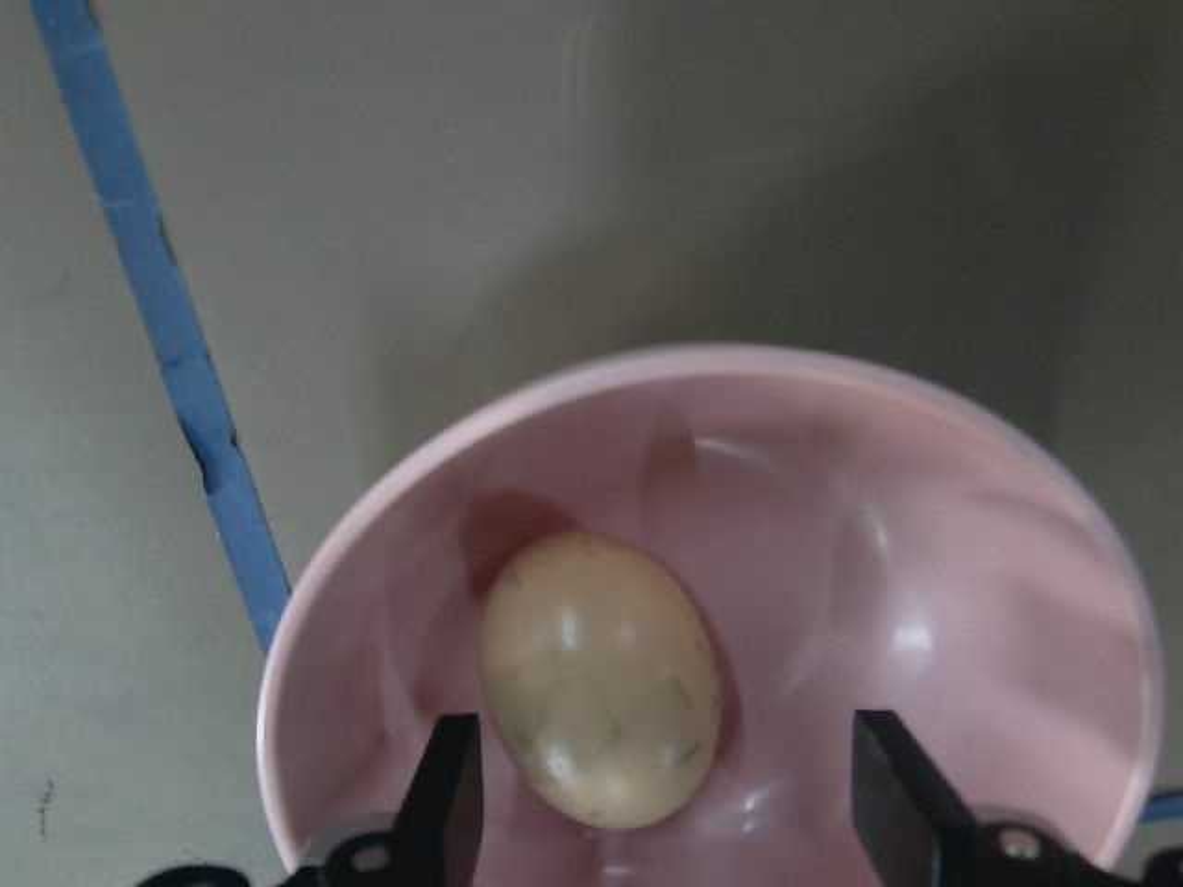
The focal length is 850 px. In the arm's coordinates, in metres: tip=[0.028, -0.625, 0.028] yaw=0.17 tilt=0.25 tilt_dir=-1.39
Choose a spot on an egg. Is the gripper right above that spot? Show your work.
Egg: at (597, 660)
Going straight down, the gripper lands at: (662, 753)
Error right in the image ≈ -0.013 m
Error up in the image ≈ 0.026 m
Image right, in the arm's axes = (cos(yaw), sin(yaw)) = (cos(0.17), sin(0.17)) = (0.986, 0.169)
Image up, in the arm's axes = (-sin(yaw), cos(yaw)) = (-0.169, 0.986)
Move = error right × image right + error up × image up = -0.013 × (0.986, 0.169) + 0.026 × (-0.169, 0.986) = (-0.017, 0.023) m
New position = tip + move = (0.028, -0.625) + (-0.017, 0.023) = (0.011, -0.602) m
Distance to move = √((-0.017)² + 0.023²) = 0.029 m
Lined up (within 0.02 m)? 0.029 ≥ 0.02, so no
